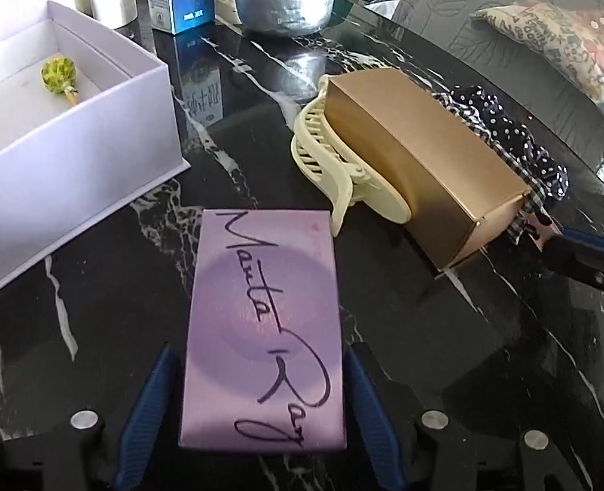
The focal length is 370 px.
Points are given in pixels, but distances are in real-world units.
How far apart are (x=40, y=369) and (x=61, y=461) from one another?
74 mm

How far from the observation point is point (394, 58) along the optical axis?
0.27 meters

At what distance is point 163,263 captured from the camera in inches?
5.60

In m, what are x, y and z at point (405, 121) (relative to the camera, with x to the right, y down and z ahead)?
(0.047, -0.054, 0.152)

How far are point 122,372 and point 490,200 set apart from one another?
0.15m

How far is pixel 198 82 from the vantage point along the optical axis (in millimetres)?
221

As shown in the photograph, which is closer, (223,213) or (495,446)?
(495,446)

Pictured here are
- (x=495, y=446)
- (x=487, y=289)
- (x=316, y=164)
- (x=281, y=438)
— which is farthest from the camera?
(x=316, y=164)

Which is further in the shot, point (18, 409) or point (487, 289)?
point (487, 289)

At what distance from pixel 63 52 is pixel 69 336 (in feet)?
0.84

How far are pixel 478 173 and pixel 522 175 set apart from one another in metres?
0.04

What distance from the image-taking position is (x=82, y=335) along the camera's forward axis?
0.12 m

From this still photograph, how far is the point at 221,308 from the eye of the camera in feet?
0.39

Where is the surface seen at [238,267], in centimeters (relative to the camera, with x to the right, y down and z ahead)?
(-2.2, 0.8, 12.7)

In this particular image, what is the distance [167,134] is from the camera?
151 mm

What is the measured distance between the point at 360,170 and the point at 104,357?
12.7 centimetres

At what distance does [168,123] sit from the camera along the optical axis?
0.482ft

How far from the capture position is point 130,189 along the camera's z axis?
15.5 cm

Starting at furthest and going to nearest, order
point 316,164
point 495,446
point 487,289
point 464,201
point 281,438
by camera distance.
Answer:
point 316,164
point 487,289
point 464,201
point 281,438
point 495,446

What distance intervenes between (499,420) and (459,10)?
508mm

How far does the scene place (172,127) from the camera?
15.0 cm

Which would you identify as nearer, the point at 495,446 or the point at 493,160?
the point at 495,446

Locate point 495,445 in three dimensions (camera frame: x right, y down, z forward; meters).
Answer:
(0.048, 0.047, 0.070)
